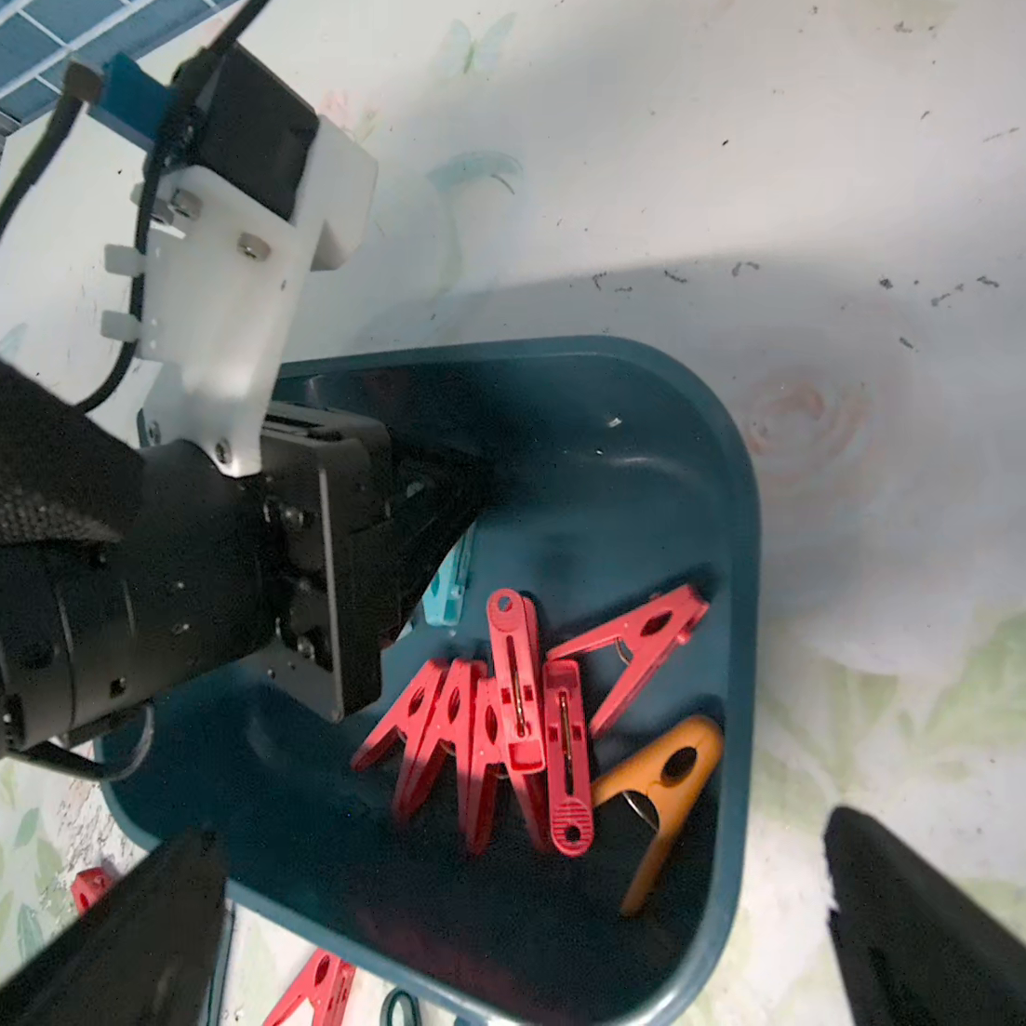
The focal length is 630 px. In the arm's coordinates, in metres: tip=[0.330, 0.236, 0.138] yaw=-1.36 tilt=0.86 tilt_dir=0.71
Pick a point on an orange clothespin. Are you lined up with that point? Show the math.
Orange clothespin: pixel (668, 772)
Spot straight below the gripper: (691, 761)
Error right in the image: about -0.008 m
Error up in the image: about -0.003 m
Image right, in the arm's axes = (cos(yaw), sin(yaw)) = (cos(-1.36), sin(-1.36)) = (0.209, -0.978)
Image up, in the arm's axes = (-sin(yaw), cos(yaw)) = (0.978, 0.209)
Move = error right * image right + error up * image up = -0.008 * (0.209, -0.978) + (-0.003) * (0.978, 0.209) = (-0.005, 0.007) m
New position = tip + move = (0.330, 0.236) + (-0.005, 0.007) = (0.325, 0.243) m
Distance to move = sqrt((-0.005)^2 + 0.007^2) = 0.009 m
Lined up (within 0.02 m)? 0.009 < 0.02, so yes
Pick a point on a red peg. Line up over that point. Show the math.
Red peg: pixel (563, 698)
Spot straight below the gripper: (691, 761)
Error right in the image: about -0.043 m
Error up in the image: about 0.016 m
Image right, in the arm's axes = (cos(yaw), sin(yaw)) = (cos(-1.36), sin(-1.36)) = (0.209, -0.978)
Image up, in the arm's axes = (-sin(yaw), cos(yaw)) = (0.978, 0.209)
Move = error right * image right + error up * image up = -0.043 * (0.209, -0.978) + 0.016 * (0.978, 0.209) = (0.007, 0.045) m
New position = tip + move = (0.330, 0.236) + (0.007, 0.045) = (0.337, 0.281) m
Distance to move = sqrt(0.007^2 + 0.045^2) = 0.046 m
Lined up before the move (within 0.02 m)? 0.046 >= 0.02, so no
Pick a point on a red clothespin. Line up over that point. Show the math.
Red clothespin: pixel (649, 632)
Spot straight below the gripper: (691, 761)
Error right in the image: about -0.012 m
Error up in the image: about 0.036 m
Image right, in the arm's axes = (cos(yaw), sin(yaw)) = (cos(-1.36), sin(-1.36)) = (0.209, -0.978)
Image up, in the arm's axes = (-sin(yaw), cos(yaw)) = (0.978, 0.209)
Move = error right * image right + error up * image up = -0.012 * (0.209, -0.978) + 0.036 * (0.978, 0.209) = (0.033, 0.019) m
New position = tip + move = (0.330, 0.236) + (0.033, 0.019) = (0.363, 0.255) m
Distance to move = sqrt(0.033^2 + 0.019^2) = 0.038 m
Lined up before the move (within 0.02 m)? 0.038 >= 0.02, so no
